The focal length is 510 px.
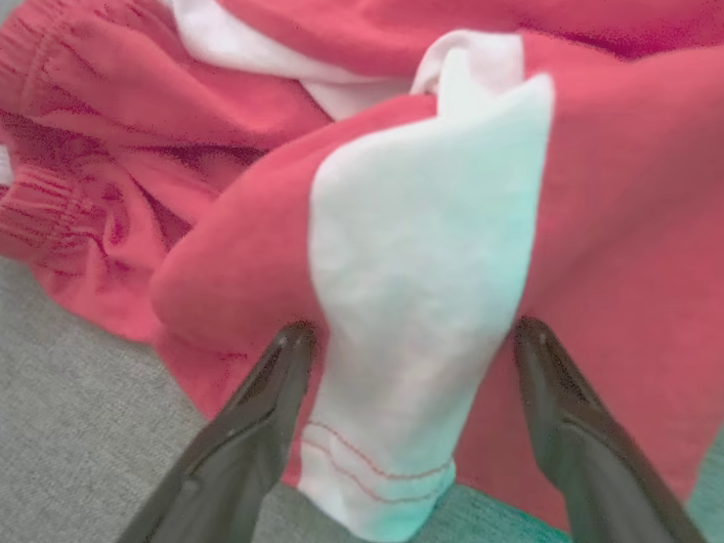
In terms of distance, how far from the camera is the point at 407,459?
0.099 m

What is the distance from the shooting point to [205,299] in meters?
0.113

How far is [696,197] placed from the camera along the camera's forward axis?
0.314 ft

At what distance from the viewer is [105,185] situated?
15.5cm

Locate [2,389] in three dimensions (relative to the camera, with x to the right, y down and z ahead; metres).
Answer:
(-0.103, 0.034, 0.150)

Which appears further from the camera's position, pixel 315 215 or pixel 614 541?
pixel 315 215

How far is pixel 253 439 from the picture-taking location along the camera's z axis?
7.7 centimetres

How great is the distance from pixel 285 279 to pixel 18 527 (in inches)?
3.98

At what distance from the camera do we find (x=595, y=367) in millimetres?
105

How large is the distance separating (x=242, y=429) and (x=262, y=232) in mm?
39

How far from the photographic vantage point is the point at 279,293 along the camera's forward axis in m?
0.104

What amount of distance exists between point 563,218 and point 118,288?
122mm

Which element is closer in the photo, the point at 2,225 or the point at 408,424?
the point at 408,424

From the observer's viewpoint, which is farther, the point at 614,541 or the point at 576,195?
the point at 576,195

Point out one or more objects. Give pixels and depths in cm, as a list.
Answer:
- garment (620, 141): 8.7 cm

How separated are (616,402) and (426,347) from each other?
4.7 centimetres

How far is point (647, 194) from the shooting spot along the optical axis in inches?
3.63

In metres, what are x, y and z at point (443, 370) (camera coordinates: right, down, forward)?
(0.015, 0.018, 0.092)
